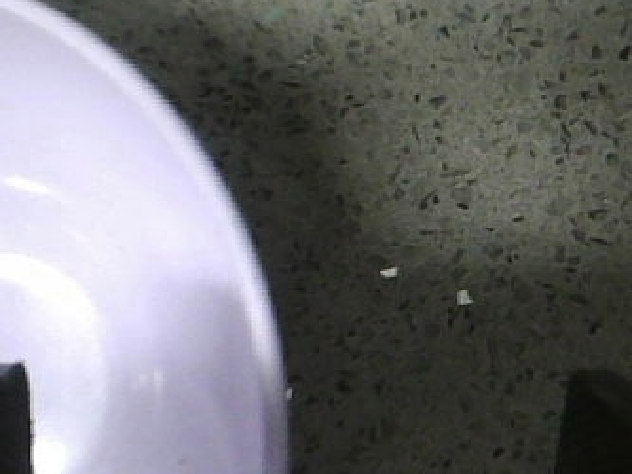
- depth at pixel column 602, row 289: 167 mm
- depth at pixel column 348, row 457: 171 mm
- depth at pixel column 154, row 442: 166 mm
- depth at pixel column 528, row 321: 169 mm
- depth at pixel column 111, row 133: 152 mm
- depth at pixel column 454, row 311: 171 mm
